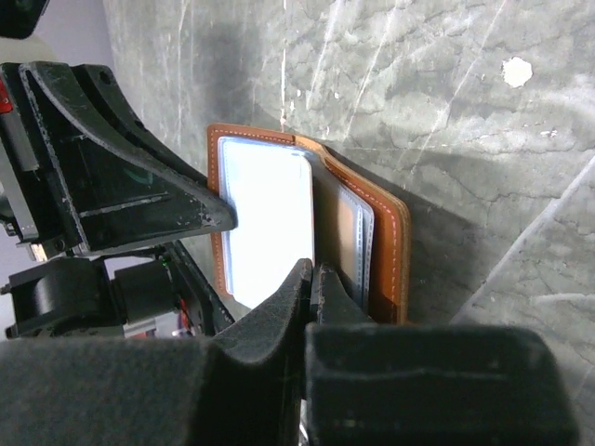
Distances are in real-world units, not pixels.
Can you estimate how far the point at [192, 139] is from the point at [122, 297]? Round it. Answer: Just about 8 in.
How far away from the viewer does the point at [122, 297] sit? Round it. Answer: Around 17 in.
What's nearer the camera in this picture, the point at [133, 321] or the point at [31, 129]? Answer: That's the point at [31, 129].
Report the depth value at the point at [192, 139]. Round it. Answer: 13 in or so.
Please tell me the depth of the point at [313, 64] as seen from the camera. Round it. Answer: It's roughly 7 in from the lens.
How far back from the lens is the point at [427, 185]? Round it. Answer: Estimated at 5 in.
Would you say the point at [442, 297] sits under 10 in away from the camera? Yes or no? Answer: yes
